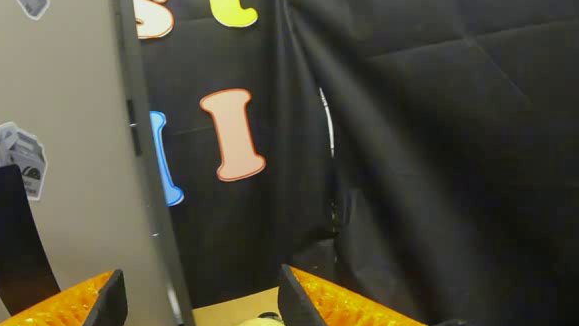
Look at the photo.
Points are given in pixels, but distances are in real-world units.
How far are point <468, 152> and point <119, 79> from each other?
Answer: 72.9 cm
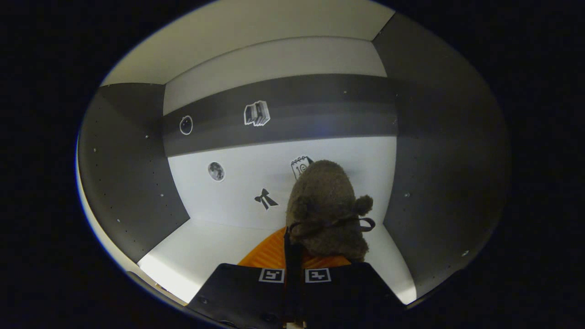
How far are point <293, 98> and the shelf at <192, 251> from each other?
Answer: 36.8 cm
